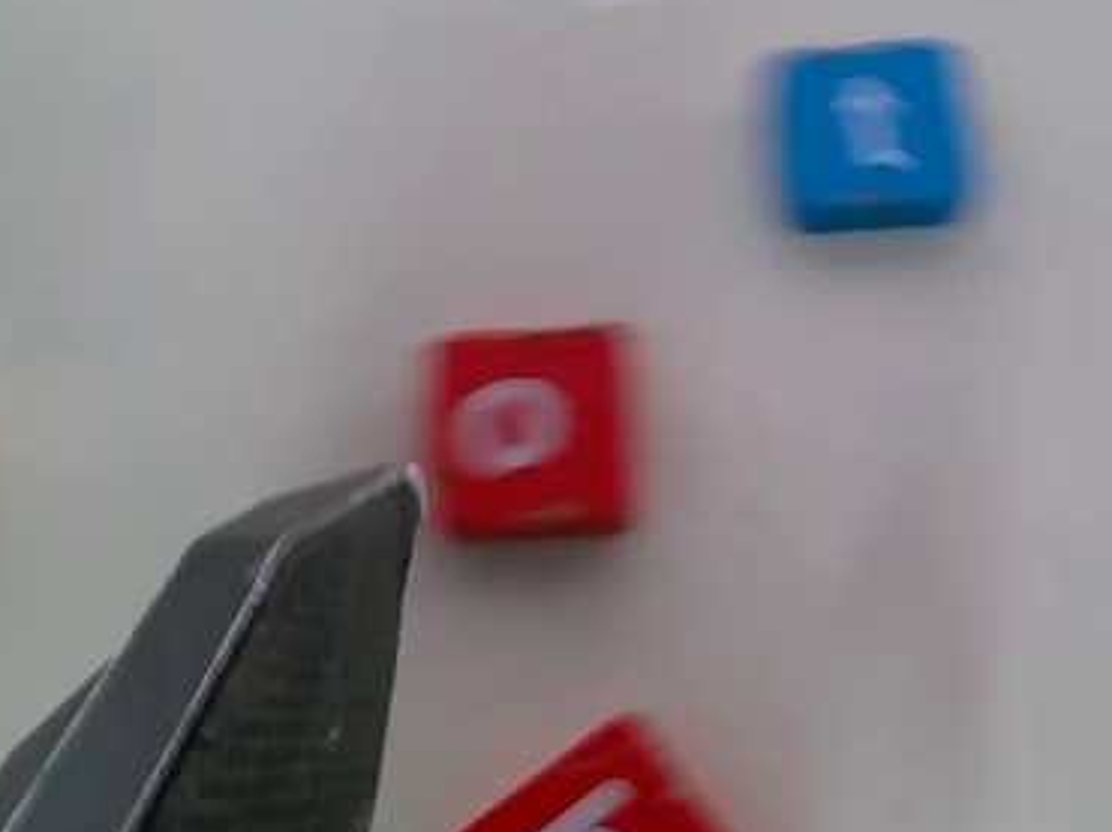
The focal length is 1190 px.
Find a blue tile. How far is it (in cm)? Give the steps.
Pixel: (876, 151)
Edges: (783, 142), (963, 130)
Span in the image = sqrt((963 - 783)^2 + (142 - 130)^2) = 180 px
Real span: about 3.0 cm
Distance from the camera = focal length * real span / span in the image = 1190 * 3.0 / 180 = 19.8 cm
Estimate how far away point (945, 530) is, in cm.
17.4
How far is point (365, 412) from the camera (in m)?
0.182
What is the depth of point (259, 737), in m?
0.068
